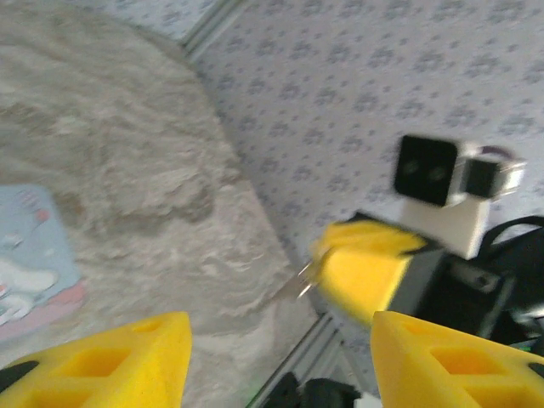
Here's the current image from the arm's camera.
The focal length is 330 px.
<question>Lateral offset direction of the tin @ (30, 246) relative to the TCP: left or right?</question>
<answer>Left.</answer>
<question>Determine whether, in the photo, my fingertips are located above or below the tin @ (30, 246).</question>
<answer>Below.</answer>
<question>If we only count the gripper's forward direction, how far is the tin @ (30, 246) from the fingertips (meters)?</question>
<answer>0.175 m.</answer>
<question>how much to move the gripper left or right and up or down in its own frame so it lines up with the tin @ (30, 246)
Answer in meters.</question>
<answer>0.221 m to the left and 0.088 m down.</answer>
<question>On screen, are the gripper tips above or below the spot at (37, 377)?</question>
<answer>Above.</answer>
